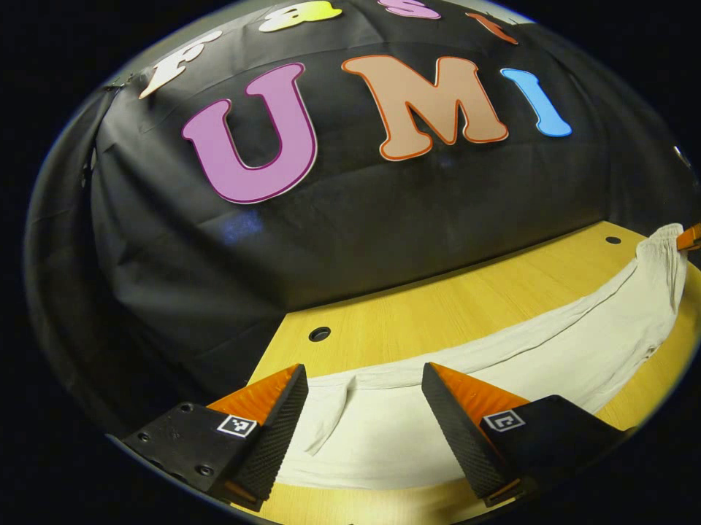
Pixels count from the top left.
Q: Guess how far the cuffs at x=320, y=436 is from the lens. In centimetres, please. No need to be exact. Digits only.
A: 23
Q: How far off is the surface at x=236, y=350 from whoever took this picture (centimetres)? No need to be exact. Digits only.
A: 62
Q: From where this photo was taken, how far away is the surface at x=541, y=380 (centimetres)? No need to be exact. Digits only.
A: 18
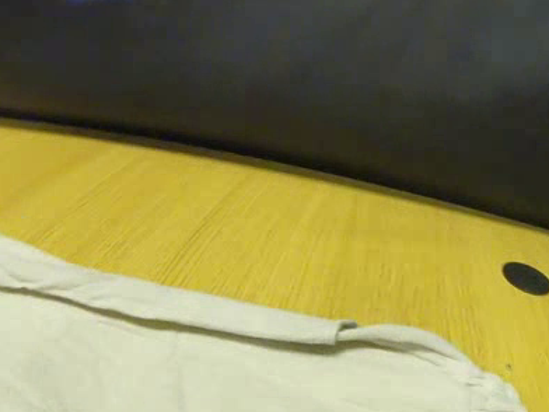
Q: Guess how far the table at x=301, y=231 is from the lens. In centimetres, please. No need to be exact. Digits only.
A: 43
Q: How far off is the surface at x=300, y=156 from whoever took this picture (centimetres)? No need to be exact. Digits only.
A: 55
Q: From where this photo was taken, how far away is the surface at x=475, y=182 (centimetres)? No need to be exact. Digits only.
A: 50
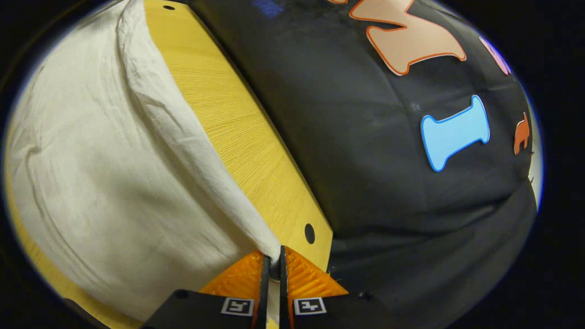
Q: Guess how far the surface at x=235, y=62 is from the lens. In centimetres, please. No need to be exact. Digits only.
A: 41
Q: How far off is the surface at x=287, y=78 from whoever took this picture (centimetres)? No need to be exact. Digits only.
A: 39
Q: From where this photo was taken, how far away is the surface at x=403, y=122 (centimetres)? No need to be exact. Digits only.
A: 37
